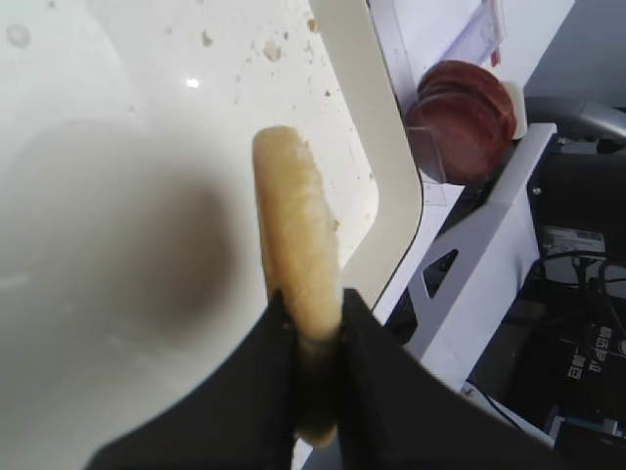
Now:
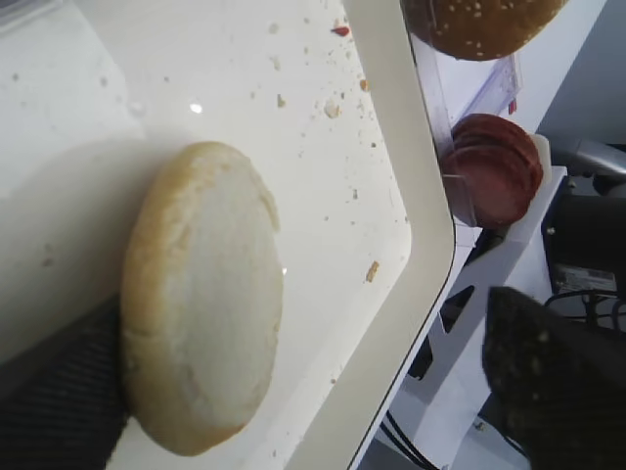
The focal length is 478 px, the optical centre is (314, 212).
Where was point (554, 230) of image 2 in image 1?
[540, 190]
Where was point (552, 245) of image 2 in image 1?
[538, 206]
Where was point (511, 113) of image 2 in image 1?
[494, 65]
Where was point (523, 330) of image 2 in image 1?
on the gripper
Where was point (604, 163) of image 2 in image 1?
[610, 126]
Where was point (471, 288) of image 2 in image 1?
[455, 252]
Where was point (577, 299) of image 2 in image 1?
[567, 262]
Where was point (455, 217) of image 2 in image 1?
[423, 174]
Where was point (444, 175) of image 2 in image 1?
[408, 128]
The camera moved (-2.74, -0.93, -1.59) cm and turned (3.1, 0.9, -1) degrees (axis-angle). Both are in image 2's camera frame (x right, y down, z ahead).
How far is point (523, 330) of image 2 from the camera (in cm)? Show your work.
Match in image 1: it moves with the camera, so can't triangulate
Depth ≈ 10.1 cm
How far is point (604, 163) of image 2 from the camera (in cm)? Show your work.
Match in image 1: (610, 126)
Lens distortion: small
Without the rotation = (610, 126) rotated by (-3.1, -0.9, 1) degrees = (599, 158)
Shift in x = 599 - 604 = -5 px, too small to triangulate
Depth ≈ 127.4 cm
